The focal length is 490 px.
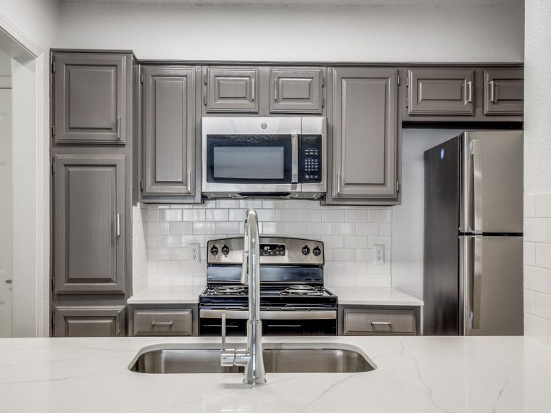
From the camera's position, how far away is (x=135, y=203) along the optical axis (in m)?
2.89

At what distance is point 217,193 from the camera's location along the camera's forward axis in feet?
9.74

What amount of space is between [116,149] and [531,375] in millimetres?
2326

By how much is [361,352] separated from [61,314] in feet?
6.42

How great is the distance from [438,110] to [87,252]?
2.27 meters

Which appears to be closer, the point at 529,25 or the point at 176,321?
the point at 529,25

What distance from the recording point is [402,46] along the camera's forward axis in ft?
11.0

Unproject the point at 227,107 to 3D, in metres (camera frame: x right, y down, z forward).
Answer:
(-0.30, -0.60, 3.00)

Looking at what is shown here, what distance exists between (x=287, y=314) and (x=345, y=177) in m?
0.91

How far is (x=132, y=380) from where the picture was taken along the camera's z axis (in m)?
1.11

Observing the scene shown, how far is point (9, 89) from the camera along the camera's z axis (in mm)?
3363

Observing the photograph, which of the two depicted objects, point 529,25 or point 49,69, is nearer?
point 529,25

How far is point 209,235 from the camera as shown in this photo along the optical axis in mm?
3325

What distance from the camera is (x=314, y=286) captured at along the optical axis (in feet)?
10.6

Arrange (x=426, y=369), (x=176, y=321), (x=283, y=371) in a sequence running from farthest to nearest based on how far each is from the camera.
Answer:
(x=176, y=321)
(x=283, y=371)
(x=426, y=369)

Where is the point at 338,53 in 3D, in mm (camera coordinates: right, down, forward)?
(420, -1018, 3323)

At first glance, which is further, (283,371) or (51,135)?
(51,135)

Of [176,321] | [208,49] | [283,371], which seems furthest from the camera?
[208,49]

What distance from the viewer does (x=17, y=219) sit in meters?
2.54

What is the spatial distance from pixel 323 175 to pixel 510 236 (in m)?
1.08

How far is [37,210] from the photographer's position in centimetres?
257

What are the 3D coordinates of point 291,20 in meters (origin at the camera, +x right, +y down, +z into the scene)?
(0.10, -1.24, 3.31)

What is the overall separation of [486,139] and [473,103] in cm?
42
